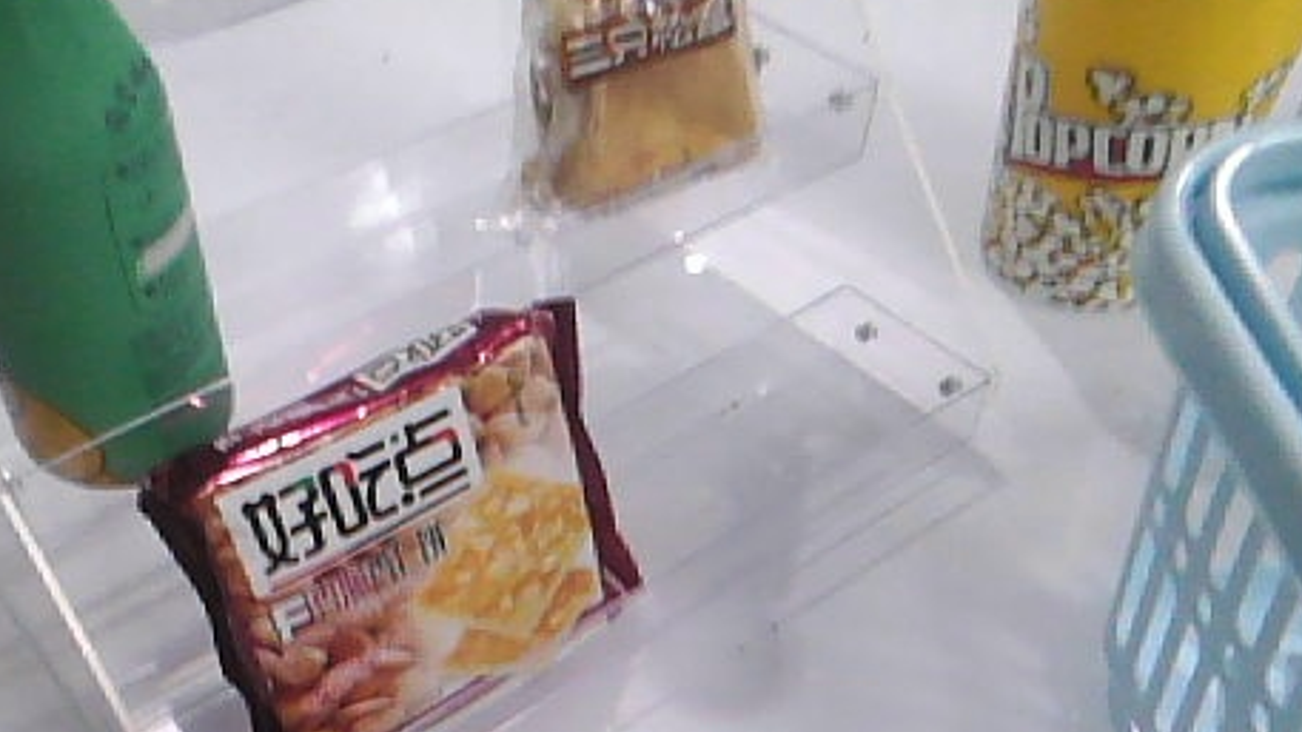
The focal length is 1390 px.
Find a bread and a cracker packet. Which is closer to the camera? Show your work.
Bread: pixel (645, 84), depth ≈ 46.3 cm
Cracker packet: pixel (408, 542), depth ≈ 41.4 cm
Comparison: 41.4 < 46.3
Answer: cracker packet
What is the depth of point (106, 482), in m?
0.408
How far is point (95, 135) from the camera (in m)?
0.339
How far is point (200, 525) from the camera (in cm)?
37.9
